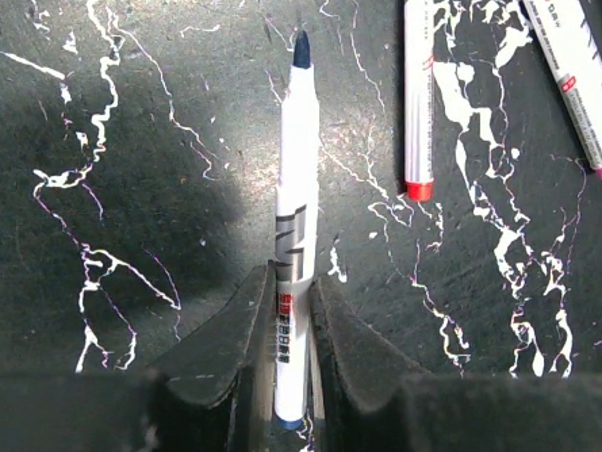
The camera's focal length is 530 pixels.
Distance, the surface at (283,164) to the surface at (111,292)? Roughly is fine. ~10 centimetres.
Give me the range from the camera to the surface at (394,190). Roughly is fine. ~21 centimetres.
Let me know the depth of the surface at (539,184). Roughly is fine. ~23 centimetres.
Work out how far the surface at (12,58) is from the camera's viewpoint. Roughly is fine. ~16 centimetres.
How much farther than the surface at (283,164) is the surface at (183,190) from the camera? Roughly is fine. ~7 centimetres.
